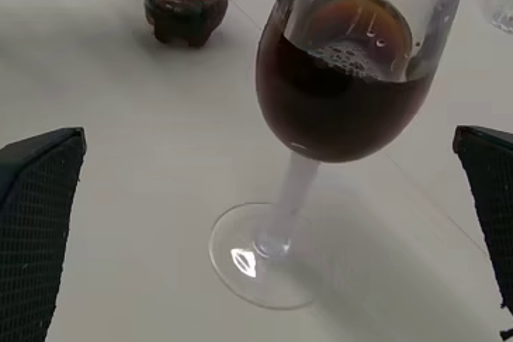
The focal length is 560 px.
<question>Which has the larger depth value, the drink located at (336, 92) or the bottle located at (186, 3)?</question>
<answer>the bottle</answer>
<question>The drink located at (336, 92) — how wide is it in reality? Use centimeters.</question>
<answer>Probably around 6.6 centimeters.</answer>
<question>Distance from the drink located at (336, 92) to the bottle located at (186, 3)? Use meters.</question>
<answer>It's about 0.227 meters.</answer>
